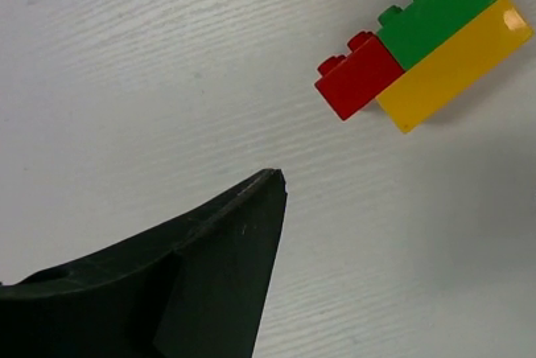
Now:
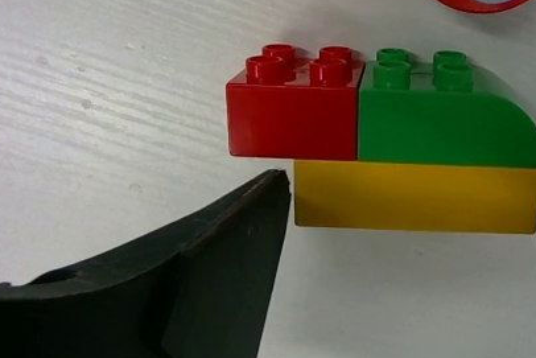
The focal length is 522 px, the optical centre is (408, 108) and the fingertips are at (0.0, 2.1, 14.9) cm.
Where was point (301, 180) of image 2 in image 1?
[385, 109]
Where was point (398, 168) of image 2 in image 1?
[427, 60]
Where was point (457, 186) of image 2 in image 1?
[465, 45]
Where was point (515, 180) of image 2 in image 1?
[494, 13]
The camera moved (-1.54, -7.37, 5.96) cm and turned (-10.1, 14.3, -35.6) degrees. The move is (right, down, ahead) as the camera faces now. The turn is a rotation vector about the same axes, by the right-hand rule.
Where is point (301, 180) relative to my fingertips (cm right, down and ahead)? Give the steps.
In image 1: (385, 109)
Lens distortion: small
Without the rotation = (385, 109) rotated by (10.1, -14.3, 35.6) degrees = (290, -36)
Disparity in y = -36 − 180 = -216 px
Pixels from centre = -36 − 108 = -144 px
Depth = (focal length × move down − pixels from centre × move ahead) ÷ disparity = (522 × (-7.37) − (-144) × 5.96) ÷ (-216) = (-3847.14 − (-858.24)) ÷ (-216) = -2988.9 ÷ (-216) = 13.8 cm
Right of the camera = (x − centre x) × depth ÷ focal length = (301 − 408) × 13.8 ÷ 522 = -2.8 cm
Down from the camera = (y − centre y) × depth ÷ focal length = (180 − 108) × 13.8 ÷ 522 = 1.9 cm
Offset = (right, down, depth) − fingertips = (-2.8, 1.9, 13.8) − (0.0, 2.1, 14.9) = (-2.8, -0.2, -1.1) cm
Between the fingers? maybe
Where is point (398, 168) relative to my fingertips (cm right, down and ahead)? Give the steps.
In image 1: (427, 60)
Lens distortion: small
Without the rotation = (427, 60) rotated by (10.1, -14.3, 35.6) degrees = (357, -50)
Disparity in y = -50 − 168 = -218 px
Pixels from centre = -50 − 108 = -158 px
Depth = (focal length × move down − pixels from centre × move ahead) ÷ disparity = (522 × (-7.37) − (-158) × 5.96) ÷ (-218) = (-3847.14 − (-941.68)) ÷ (-218) = -2905.46 ÷ (-218) = 13.3 cm
Right of the camera = (x − centre x) × depth ÷ focal length = (398 − 408) × 13.3 ÷ 522 = -0.3 cm
Down from the camera = (y − centre y) × depth ÷ focal length = (168 − 108) × 13.3 ÷ 522 = 1.5 cm
Offset = (right, down, depth) − fingertips = (-0.3, 1.5, 13.3) − (0.0, 2.1, 14.9) = (-0.3, -0.6, -1.6) cm
Between the fingers? maybe
